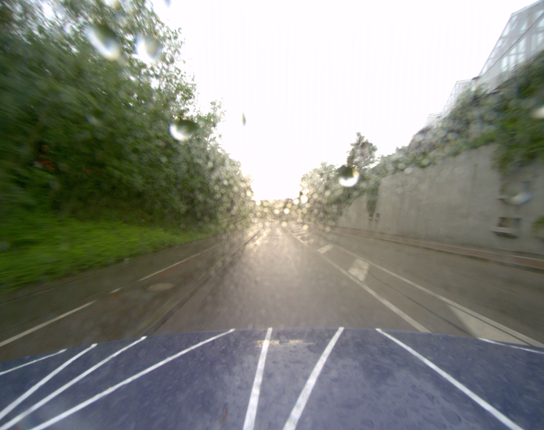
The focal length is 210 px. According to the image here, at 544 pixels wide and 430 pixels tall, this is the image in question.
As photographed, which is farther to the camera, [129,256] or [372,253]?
[372,253]

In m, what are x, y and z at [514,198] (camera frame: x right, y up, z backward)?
(9.85, 0.65, -8.67)

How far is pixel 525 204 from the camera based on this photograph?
8.12 metres

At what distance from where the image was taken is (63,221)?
8272 millimetres

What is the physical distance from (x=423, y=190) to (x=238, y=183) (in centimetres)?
2366

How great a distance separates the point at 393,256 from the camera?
11.0 m

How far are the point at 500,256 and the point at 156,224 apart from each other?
1774cm

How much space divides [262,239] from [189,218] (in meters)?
7.07

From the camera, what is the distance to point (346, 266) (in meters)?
8.03

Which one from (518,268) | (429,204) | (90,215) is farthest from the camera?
(429,204)

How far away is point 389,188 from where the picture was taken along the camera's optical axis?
19.7 metres

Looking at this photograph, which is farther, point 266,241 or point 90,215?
point 266,241

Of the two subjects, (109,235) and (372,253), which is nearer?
(109,235)

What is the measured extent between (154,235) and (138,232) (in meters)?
1.52

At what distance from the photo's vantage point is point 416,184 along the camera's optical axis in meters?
15.4

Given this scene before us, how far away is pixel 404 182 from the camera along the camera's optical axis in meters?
17.1

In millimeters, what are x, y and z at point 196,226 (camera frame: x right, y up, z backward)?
(-6578, -1013, -18180)

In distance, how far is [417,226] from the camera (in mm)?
14603

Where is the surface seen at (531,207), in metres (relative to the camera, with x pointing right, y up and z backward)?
(9.68, 0.25, -7.93)

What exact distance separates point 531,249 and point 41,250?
1543 centimetres

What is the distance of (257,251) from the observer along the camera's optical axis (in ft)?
36.6

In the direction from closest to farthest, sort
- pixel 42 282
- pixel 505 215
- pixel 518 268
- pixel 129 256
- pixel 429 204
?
pixel 42 282 → pixel 129 256 → pixel 518 268 → pixel 505 215 → pixel 429 204

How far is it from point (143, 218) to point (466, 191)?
19.0 m
